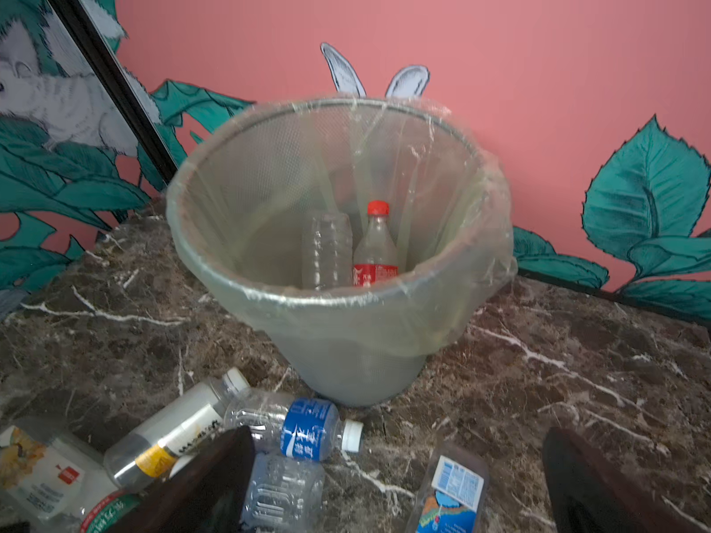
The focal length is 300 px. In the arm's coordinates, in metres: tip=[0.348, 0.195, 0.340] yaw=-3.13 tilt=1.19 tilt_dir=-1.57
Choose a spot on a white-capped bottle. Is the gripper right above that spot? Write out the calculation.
White-capped bottle: at (143, 456)
Going straight down, the gripper lands at: (389, 526)
Offset right in the image ≈ -0.272 m
Offset up in the image ≈ 0.056 m
Image right, in the arm's axes = (cos(yaw), sin(yaw)) = (cos(-3.13), sin(-3.13)) = (-1.000, -0.012)
Image up, in the arm's axes = (-sin(yaw), cos(yaw)) = (0.012, -1.000)
Move = offset right × image right + offset up × image up = -0.272 × (-1.000, -0.012) + 0.056 × (0.012, -1.000) = (0.273, -0.053) m
Target = tip + move = (0.348, 0.195) + (0.273, -0.053) = (0.621, 0.142) m
Distance to move = √(0.273² + (-0.053)²) = 0.278 m
Lined up (within 0.02 m)? 0.278 ≥ 0.02, so no
